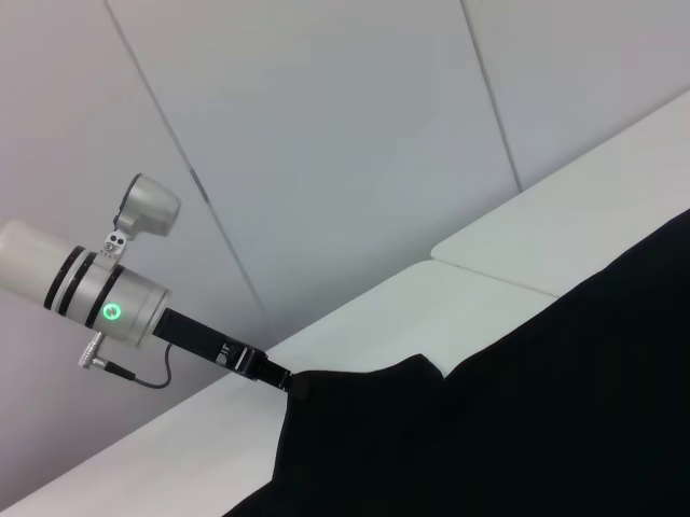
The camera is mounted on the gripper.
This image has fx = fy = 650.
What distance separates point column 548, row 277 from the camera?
Seen from the camera, point column 548, row 277 lies at a depth of 25.8 inches.

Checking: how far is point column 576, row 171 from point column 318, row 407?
A straight line from point column 576, row 171 to point column 318, row 407 would be 19.5 inches long.

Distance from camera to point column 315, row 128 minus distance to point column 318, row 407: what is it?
The offset in depth of point column 315, row 128 relative to point column 318, row 407 is 6.5 inches.

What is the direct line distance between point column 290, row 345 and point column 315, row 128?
The Euclidean distance from point column 290, row 345 to point column 315, row 128 measures 10.0 inches.

